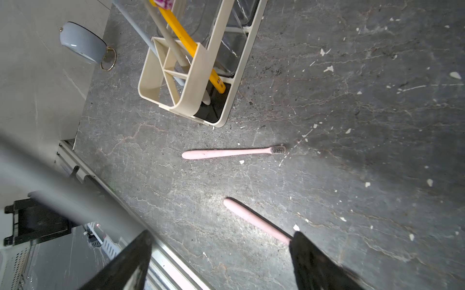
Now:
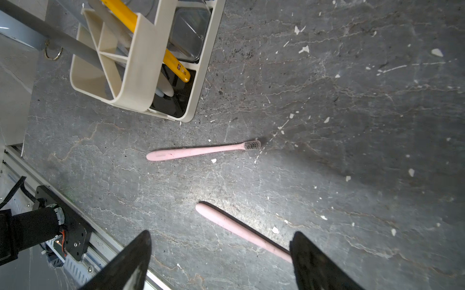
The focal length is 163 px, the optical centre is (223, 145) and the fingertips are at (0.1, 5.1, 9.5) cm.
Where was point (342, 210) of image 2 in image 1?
[361, 213]
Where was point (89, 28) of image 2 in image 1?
[157, 51]
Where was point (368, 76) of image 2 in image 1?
[388, 94]
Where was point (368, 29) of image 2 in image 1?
[389, 52]
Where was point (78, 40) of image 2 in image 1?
[147, 60]
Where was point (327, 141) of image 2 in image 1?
[348, 150]
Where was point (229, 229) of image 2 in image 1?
[253, 223]
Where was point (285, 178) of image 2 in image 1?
[307, 181]
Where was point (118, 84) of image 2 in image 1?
[175, 95]
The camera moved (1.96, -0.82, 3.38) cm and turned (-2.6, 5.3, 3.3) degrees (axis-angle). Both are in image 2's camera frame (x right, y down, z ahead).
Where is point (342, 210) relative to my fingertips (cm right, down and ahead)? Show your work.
Same point in image 1: (361, 213)
Lens distortion: small
Without the rotation = (361, 213) rotated by (2.6, -5.3, -3.3) degrees = (338, 193)
Disparity in y = 193 − 210 = -17 px
Pixels from centre = 193 − 145 = 48 px
Depth = (focal length × move down − pixels from centre × move ahead) ÷ disparity = (163 × (-0.82) − 48 × 3.38) ÷ (-17) = (-133.66 − 162.24) ÷ (-17) = -295.9 ÷ (-17) = 17.4 cm
Right of the camera ≈ 12.7 cm
Down from the camera ≈ 6.5 cm
From the fingertips = (right, down, depth) − fingertips = (12.7, 6.5, 17.4) − (0.1, 5.1, 9.5) = (12.6, 1.4, 7.9) cm
Would closing now pinch that exact spot? no
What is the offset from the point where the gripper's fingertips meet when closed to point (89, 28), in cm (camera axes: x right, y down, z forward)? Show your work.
Same point in image 1: (157, 51)
Lens distortion: small
Without the rotation = (157, 51) rotated by (2.6, -5.3, -3.3) degrees = (130, 41)
Disparity in x = 130 − 89 = 41 px
Pixels from centre = 130 − 223 = -93 px
Depth = (focal length × move right − pixels from centre × move ahead) ÷ disparity = (163 × 1.96 − (-93) × 3.38) ÷ 41 = (319.48 − (-314.34)) ÷ 41 = 633.82 ÷ 41 = 15.5 cm
Right of the camera ≈ -12.8 cm
Down from the camera ≈ -10.5 cm
From the fingertips = (right, down, depth) − fingertips = (-12.8, -10.5, 15.5) − (0.1, 5.1, 9.5) = (-12.9, -15.6, 6.0) cm
Would closing now pinch that exact spot? no
